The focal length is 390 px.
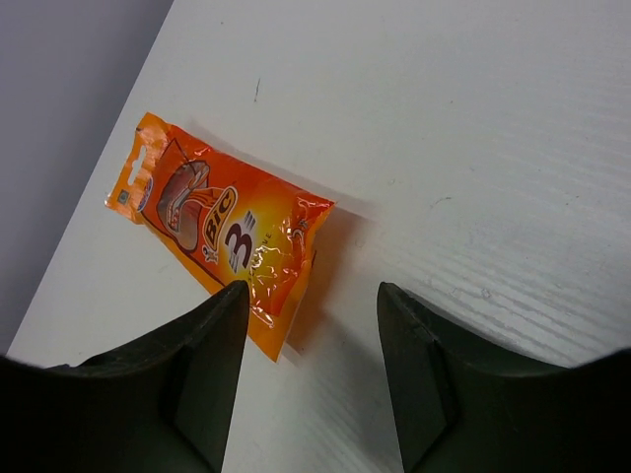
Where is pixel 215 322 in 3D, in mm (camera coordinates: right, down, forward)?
(-26, 23, 103)

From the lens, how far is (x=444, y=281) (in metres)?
0.138

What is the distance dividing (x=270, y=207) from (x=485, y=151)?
0.293 feet

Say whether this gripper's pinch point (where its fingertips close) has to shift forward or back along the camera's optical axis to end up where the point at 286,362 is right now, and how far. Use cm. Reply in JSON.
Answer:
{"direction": "forward", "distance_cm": 2.1}

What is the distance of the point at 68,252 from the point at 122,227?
0.316 feet

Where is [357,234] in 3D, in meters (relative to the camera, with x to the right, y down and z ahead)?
(0.019, -0.001, 0.166)

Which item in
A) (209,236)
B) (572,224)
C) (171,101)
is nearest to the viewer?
(572,224)

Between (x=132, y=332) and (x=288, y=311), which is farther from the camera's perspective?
(x=132, y=332)

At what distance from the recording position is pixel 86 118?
1.305 feet

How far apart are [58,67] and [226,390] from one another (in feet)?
1.287

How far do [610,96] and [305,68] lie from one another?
0.145m

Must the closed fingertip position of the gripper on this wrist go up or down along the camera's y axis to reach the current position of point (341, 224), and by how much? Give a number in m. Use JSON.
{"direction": "up", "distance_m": 0.024}

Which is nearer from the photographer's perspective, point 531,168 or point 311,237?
point 531,168

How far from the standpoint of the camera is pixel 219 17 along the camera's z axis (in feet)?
0.963

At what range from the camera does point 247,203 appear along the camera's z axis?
0.591 ft

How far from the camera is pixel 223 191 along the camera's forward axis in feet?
0.639

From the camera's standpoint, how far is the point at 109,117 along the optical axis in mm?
411

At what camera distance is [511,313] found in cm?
12.2

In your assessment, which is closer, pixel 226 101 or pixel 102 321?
pixel 226 101

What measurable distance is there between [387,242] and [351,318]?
0.034m

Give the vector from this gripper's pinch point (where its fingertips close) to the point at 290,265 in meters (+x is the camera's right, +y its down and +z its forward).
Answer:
(-0.007, -0.006, 0.010)

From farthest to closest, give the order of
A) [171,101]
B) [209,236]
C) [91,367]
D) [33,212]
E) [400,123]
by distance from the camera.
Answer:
1. [33,212]
2. [171,101]
3. [209,236]
4. [400,123]
5. [91,367]

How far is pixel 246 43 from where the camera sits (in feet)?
0.852

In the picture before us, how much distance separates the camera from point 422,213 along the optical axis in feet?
0.491

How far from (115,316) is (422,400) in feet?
0.816

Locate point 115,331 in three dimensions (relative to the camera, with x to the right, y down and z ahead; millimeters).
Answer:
(-136, 66, 265)

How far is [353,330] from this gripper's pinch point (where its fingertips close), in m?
0.028
